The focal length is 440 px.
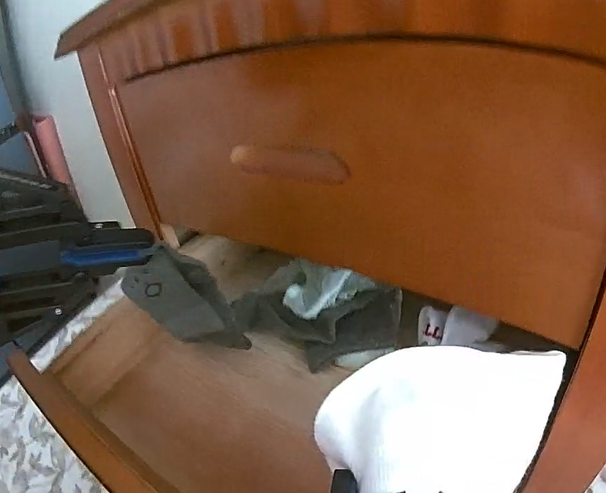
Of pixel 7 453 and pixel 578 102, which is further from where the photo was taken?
pixel 7 453

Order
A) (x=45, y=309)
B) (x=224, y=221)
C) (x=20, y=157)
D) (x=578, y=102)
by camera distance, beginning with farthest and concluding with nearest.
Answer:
(x=20, y=157), (x=224, y=221), (x=45, y=309), (x=578, y=102)

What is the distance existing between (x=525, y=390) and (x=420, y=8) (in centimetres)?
16.5

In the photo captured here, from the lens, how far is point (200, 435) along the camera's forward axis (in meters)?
0.32

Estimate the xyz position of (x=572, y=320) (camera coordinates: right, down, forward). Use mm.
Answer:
(136, 31, 189)

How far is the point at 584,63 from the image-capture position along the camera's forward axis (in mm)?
133

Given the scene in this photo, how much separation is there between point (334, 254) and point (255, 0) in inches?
6.64

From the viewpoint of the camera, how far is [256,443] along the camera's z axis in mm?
301

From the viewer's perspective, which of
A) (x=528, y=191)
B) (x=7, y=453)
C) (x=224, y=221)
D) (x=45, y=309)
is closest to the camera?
(x=528, y=191)

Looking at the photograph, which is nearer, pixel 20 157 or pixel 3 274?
pixel 3 274

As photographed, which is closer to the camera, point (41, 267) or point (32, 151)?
point (41, 267)

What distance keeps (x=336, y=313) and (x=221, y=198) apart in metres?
0.13

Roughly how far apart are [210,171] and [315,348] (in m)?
0.17

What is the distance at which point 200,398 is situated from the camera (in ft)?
1.14

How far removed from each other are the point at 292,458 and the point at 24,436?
1.887ft

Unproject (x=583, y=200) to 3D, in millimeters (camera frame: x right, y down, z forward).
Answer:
(118, -27, 159)

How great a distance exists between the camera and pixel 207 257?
0.46 m

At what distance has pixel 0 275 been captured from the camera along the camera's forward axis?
0.22m

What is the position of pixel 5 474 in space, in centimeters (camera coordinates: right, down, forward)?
(-50.7, 31.8, 51.6)

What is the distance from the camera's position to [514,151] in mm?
172

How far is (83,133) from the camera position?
134.4cm

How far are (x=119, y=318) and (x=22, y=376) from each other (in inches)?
4.73

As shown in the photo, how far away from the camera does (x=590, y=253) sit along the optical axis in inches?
6.58
